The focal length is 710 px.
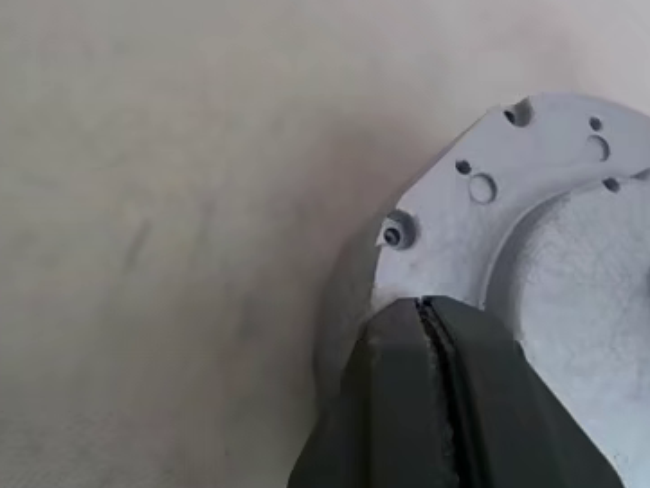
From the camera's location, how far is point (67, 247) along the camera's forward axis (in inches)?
4.25

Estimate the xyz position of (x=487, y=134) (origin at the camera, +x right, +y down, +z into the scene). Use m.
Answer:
(0.028, -0.018, 0.119)

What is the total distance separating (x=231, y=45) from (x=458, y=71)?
7.3cm

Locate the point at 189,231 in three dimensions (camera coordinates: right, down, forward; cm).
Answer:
(-2.3, -0.2, 12.1)

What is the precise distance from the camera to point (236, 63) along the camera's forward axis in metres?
0.138

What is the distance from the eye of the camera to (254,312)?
12.3 cm

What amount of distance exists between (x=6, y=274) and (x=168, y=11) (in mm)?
59

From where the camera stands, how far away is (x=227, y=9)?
141 millimetres

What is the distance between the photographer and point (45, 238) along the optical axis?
107mm

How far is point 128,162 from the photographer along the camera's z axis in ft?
0.390

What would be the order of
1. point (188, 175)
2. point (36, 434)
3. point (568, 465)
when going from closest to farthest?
point (568, 465), point (36, 434), point (188, 175)

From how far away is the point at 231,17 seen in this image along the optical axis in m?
0.141

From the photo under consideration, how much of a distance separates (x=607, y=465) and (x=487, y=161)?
0.062m

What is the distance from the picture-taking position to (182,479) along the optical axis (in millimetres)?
105

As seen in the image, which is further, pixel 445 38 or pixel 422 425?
pixel 445 38

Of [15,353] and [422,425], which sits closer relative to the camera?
[422,425]

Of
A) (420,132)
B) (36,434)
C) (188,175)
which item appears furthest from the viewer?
(420,132)

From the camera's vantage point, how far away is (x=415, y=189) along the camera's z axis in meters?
0.109

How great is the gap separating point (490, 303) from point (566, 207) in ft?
0.075

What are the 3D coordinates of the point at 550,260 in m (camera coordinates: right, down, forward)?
(0.035, 0.003, 0.110)

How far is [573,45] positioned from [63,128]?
187mm

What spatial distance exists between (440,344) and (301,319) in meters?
0.053
